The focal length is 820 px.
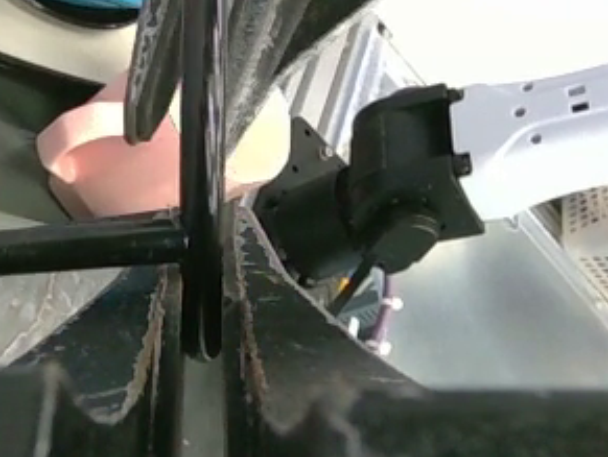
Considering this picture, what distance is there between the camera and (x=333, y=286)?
0.578m

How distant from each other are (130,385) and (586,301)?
2.964 feet

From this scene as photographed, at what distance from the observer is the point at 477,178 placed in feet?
1.446

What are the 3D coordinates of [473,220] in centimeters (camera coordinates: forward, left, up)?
(46.3, -9.1, 0.6)

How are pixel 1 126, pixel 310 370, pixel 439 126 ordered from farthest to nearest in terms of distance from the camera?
pixel 439 126
pixel 1 126
pixel 310 370

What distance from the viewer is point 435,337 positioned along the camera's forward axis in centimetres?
66.5

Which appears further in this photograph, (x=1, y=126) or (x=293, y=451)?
(x=1, y=126)

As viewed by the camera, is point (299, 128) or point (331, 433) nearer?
point (331, 433)

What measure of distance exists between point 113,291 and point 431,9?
70.6 centimetres

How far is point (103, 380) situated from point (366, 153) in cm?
41.1

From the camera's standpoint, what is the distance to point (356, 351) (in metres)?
0.085

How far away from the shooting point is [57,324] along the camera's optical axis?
40.6 centimetres

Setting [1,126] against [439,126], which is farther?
[439,126]

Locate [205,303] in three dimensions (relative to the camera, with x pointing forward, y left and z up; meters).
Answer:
(0.102, 0.012, -0.009)

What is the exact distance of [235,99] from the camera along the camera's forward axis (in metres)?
0.160

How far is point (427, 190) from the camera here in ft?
1.473

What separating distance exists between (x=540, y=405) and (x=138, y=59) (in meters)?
0.139

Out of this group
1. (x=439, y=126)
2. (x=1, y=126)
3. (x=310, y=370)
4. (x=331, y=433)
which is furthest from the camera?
(x=439, y=126)

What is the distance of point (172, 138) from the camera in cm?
35.0

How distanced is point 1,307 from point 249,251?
11.69 inches

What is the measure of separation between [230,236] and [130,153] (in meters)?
0.250

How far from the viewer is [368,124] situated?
483 mm

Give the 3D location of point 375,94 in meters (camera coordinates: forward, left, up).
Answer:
(0.729, -0.062, 0.119)
